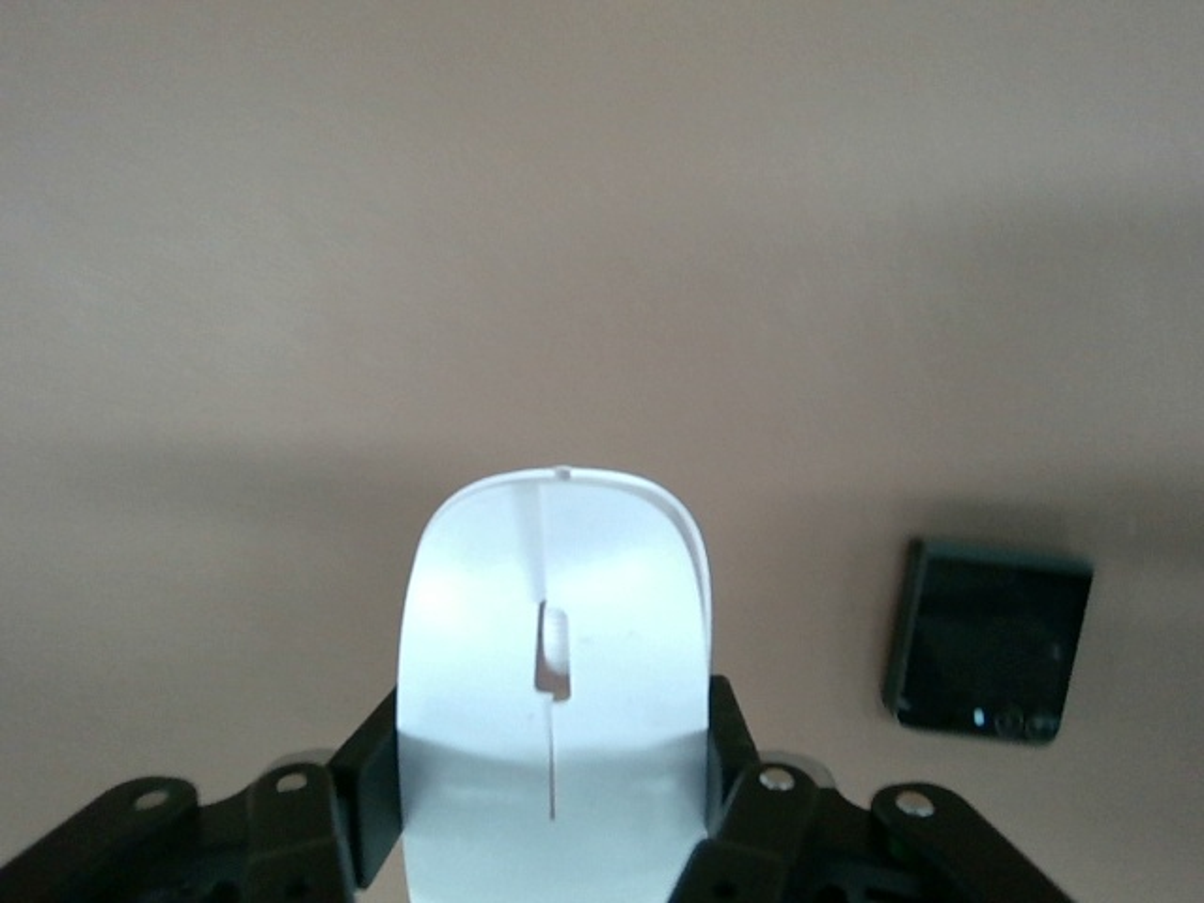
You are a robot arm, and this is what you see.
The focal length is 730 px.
If this shot were displayed mirrored, like a selfie preview, is the black phone on the left or right of the mouse?
Answer: Left.
With +z pointing forward from the camera, does the black phone have the lesser z coordinate compared with the mouse?
Answer: No.
Assuming they are the same real size, which would fill less of this camera's frame, the black phone or the mouse?
Answer: The black phone.
Pushing the black phone leftward: does that bring it nearer the image centre?
Answer: Yes.
